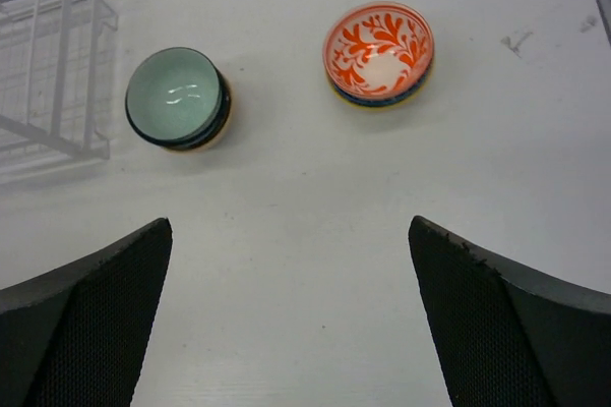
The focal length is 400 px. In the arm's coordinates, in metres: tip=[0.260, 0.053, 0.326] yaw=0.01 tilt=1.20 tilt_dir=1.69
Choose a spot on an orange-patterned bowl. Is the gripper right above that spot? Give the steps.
Orange-patterned bowl: at (377, 53)
Going straight down, the gripper lands at: (368, 271)
Error right in the picture ≈ 0.028 m
Error up in the picture ≈ 0.245 m
Picture right, in the arm's axes = (cos(yaw), sin(yaw)) = (cos(0.01), sin(0.01)) = (1.000, 0.010)
Picture up, in the arm's axes = (-sin(yaw), cos(yaw)) = (-0.010, 1.000)
Move = error right * picture right + error up * picture up = 0.028 * (1.000, 0.010) + 0.245 * (-0.010, 1.000) = (0.026, 0.245) m
New position = tip + move = (0.260, 0.053) + (0.026, 0.245) = (0.286, 0.298) m
Length of the move = sqrt(0.026^2 + 0.245^2) = 0.246 m
Lined up (within 0.02 m)? 0.246 >= 0.02, so no
